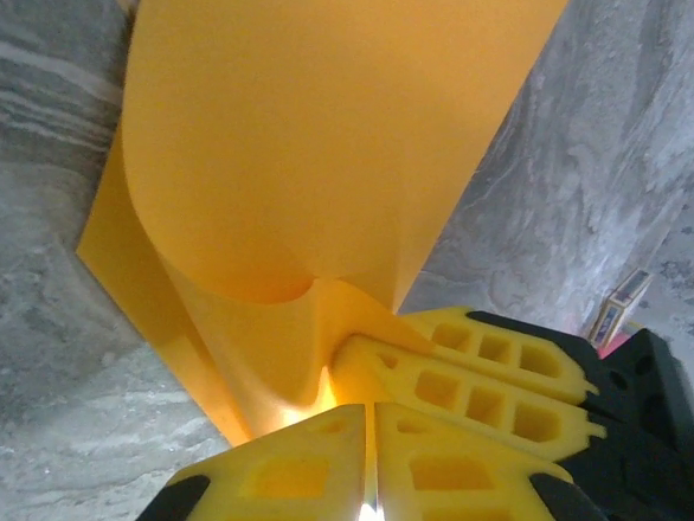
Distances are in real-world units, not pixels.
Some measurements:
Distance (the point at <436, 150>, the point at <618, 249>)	32.5 cm
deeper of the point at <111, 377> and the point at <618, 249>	the point at <618, 249>
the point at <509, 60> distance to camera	12.4 cm
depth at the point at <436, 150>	12.0 cm
